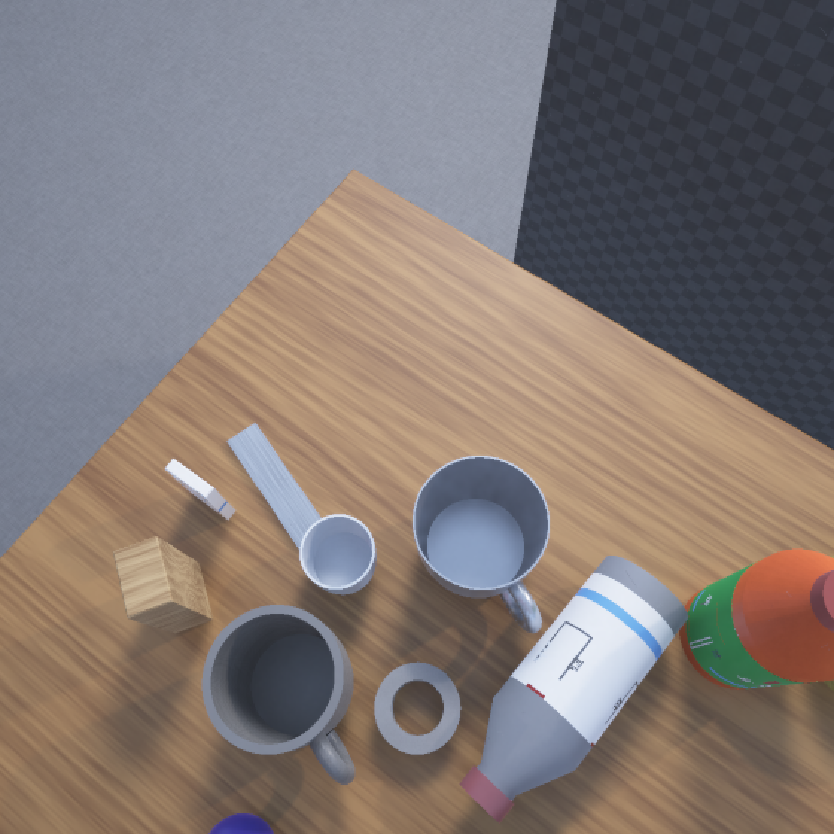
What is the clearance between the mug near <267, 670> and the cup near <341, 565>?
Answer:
2.1 centimeters
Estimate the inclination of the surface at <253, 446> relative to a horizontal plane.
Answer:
0°
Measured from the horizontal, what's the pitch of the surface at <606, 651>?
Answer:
3°
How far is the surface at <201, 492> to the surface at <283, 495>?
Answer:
6.8 centimeters
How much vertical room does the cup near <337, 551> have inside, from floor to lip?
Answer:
3.6 centimeters
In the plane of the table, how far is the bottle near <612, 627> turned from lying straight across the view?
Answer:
49°
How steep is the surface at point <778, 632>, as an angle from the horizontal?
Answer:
58°
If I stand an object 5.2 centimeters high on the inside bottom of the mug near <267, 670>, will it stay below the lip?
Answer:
yes
